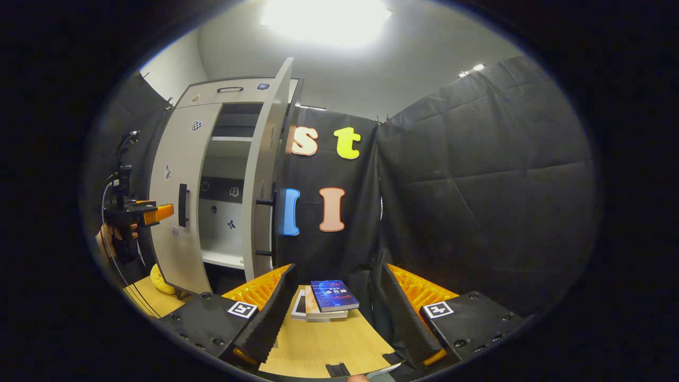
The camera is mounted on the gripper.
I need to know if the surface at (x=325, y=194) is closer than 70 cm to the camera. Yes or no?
Yes.
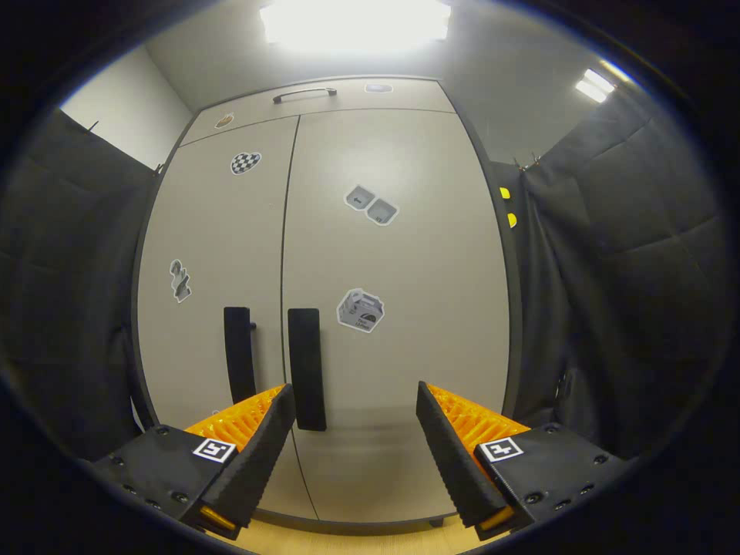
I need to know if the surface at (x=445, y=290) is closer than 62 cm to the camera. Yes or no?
Yes.
